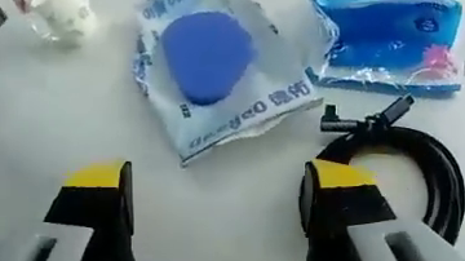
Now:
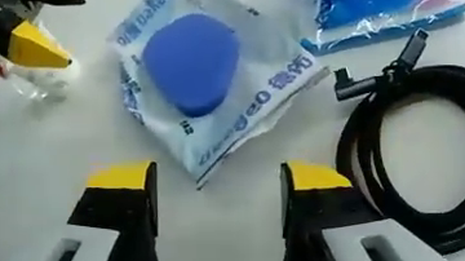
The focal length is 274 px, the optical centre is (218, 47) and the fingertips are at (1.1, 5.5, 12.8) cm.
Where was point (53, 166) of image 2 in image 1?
[48, 108]
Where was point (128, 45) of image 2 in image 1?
[152, 20]
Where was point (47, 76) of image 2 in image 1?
[66, 22]
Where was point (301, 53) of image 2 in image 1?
[303, 80]
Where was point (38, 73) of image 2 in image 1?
[59, 17]
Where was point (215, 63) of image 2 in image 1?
[225, 63]
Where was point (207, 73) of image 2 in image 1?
[216, 69]
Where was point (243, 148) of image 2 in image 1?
[231, 143]
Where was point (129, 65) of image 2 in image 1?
[148, 38]
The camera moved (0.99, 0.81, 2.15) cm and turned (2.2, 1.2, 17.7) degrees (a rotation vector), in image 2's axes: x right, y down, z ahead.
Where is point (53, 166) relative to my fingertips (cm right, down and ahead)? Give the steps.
Same point in image 1: (48, 108)
Lens distortion: too large to triangulate
Depth by eye ≈ 23.5 cm
Right of the camera ≈ -17.8 cm
Down from the camera ≈ 12.8 cm
From the fingertips = (right, down, depth) - fingertips = (-17.8, 12.8, 23.5) - (1.1, 5.5, 12.8) = (-18.9, 7.3, 10.7) cm
Would the fingertips close on that exact spot? no
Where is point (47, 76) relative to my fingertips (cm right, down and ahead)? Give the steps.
Same point in image 1: (66, 22)
Lens distortion: too large to triangulate
Depth by eye ≈ 27.0 cm
Right of the camera ≈ -19.8 cm
Down from the camera ≈ 3.4 cm
From the fingertips = (right, down, depth) - fingertips = (-19.8, 3.4, 27.0) - (1.1, 5.5, 12.8) = (-20.9, -2.1, 14.2) cm
Would the fingertips close on that exact spot? no
